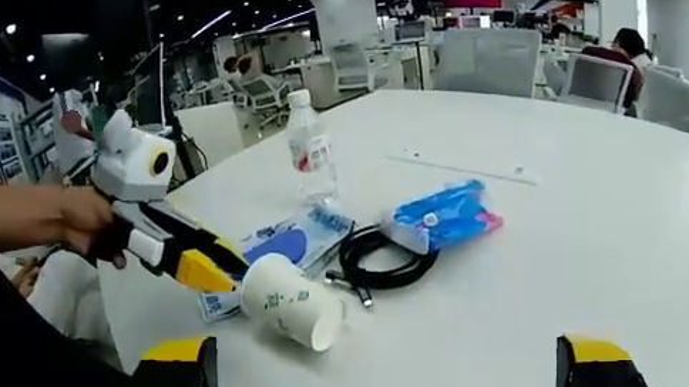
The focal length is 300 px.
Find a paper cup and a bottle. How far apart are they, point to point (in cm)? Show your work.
Paper cup: pixel (279, 296), depth ≈ 24.4 cm
Bottle: pixel (312, 154), depth ≈ 42.4 cm
Difference in the image plane ≈ 15.5 cm
Depth difference = 42.4 - 24.4 = 18.0 cm
Straight-line distance = √(difference in the image plane² + depth difference²) = √(15.5² + 18.0²) = 23.8 cm
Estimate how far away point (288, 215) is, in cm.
46.7
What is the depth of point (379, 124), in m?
0.807
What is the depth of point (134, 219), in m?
0.192
